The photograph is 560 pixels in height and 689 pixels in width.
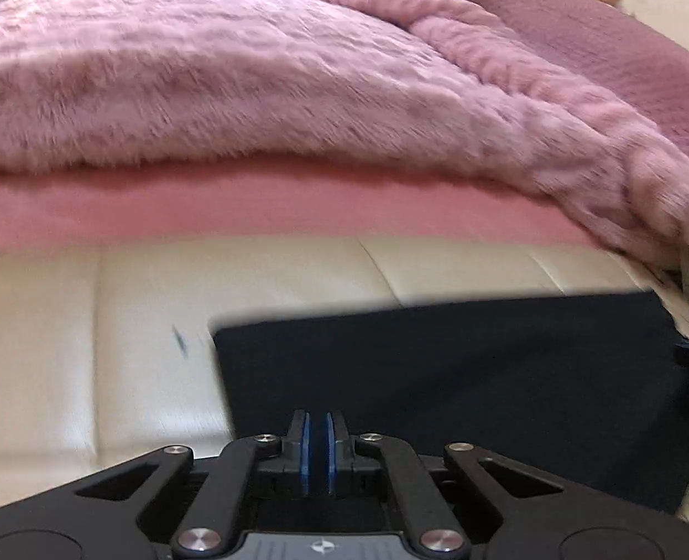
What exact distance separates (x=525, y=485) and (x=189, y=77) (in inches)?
13.75

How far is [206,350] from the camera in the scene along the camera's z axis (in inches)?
8.82

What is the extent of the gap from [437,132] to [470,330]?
0.221 m

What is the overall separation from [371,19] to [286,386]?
50.16 inches

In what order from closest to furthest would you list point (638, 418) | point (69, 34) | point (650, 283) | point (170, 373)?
point (170, 373) < point (638, 418) < point (69, 34) < point (650, 283)

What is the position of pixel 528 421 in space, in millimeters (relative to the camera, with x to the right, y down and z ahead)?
(116, 85, 228)

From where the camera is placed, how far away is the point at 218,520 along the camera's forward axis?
0.059 meters

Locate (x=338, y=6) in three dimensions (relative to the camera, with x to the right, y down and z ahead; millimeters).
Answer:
(-9, -983, 1237)

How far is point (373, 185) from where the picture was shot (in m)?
0.392

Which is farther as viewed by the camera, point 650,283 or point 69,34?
point 650,283

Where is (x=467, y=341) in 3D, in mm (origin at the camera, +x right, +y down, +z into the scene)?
(86, 41, 276)

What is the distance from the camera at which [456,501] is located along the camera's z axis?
0.081 meters

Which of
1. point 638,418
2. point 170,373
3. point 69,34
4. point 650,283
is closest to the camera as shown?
point 170,373

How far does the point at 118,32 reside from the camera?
0.297m

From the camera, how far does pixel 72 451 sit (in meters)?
0.158

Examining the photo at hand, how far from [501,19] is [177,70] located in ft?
6.531

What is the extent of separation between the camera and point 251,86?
0.318 meters

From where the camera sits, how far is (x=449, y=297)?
31.1 centimetres

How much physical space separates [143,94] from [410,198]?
0.266 m

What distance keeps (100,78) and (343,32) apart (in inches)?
23.31

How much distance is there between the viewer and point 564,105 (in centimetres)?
56.1

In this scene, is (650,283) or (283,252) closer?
(283,252)

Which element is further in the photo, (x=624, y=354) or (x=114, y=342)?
(x=624, y=354)
